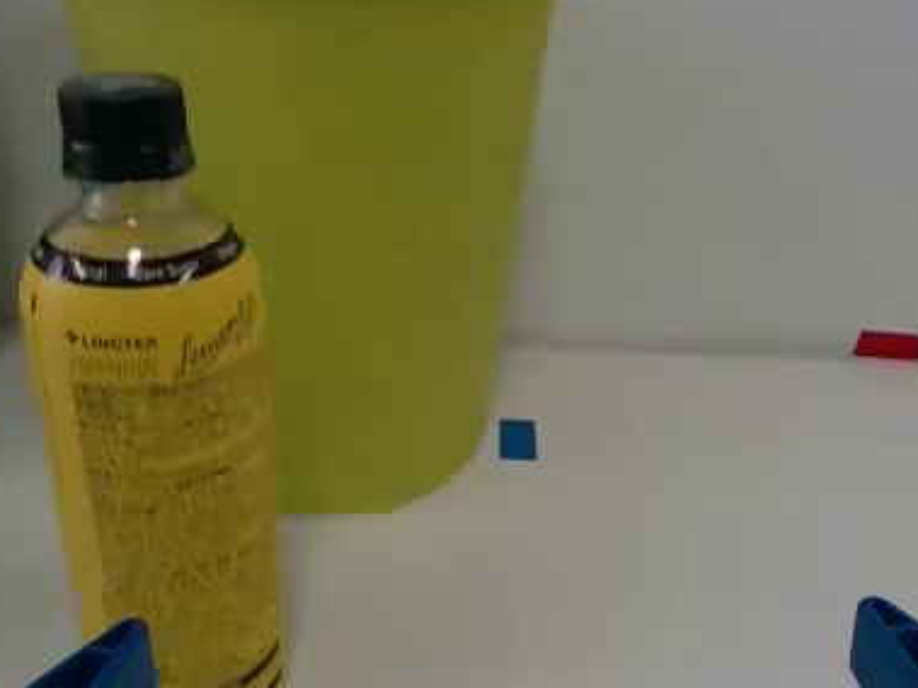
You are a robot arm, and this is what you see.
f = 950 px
need width of the black cap
I need it in cm.

2.9 cm

what's the real distance the black cap @ (119, 122) to the bin @ (328, 216)
I need it in cm.

12.4 cm

How far into the scene is the black cap, counting from the camera? I need it in cm.

22.6 cm

Looking at this photo, what's the depth of the bin? I need it in cm.

34.7 cm

